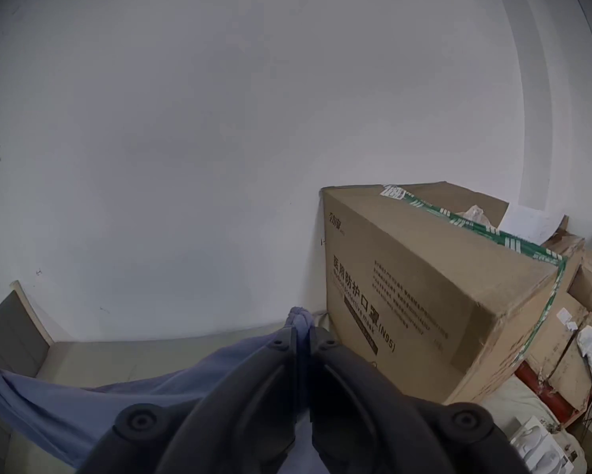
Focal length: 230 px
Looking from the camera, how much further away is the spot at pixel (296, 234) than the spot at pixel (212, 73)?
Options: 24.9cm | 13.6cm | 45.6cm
24.9cm
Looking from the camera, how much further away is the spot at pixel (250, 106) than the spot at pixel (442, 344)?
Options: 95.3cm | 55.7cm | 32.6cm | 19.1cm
32.6cm
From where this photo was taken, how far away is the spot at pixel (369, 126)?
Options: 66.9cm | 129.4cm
66.9cm
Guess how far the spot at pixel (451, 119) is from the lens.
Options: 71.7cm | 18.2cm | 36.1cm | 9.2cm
71.7cm
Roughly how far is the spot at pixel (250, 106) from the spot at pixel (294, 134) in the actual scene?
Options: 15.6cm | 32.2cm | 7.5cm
15.6cm
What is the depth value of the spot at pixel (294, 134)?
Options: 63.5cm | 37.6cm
63.5cm
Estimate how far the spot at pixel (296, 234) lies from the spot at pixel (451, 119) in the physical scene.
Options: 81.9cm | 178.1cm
81.9cm
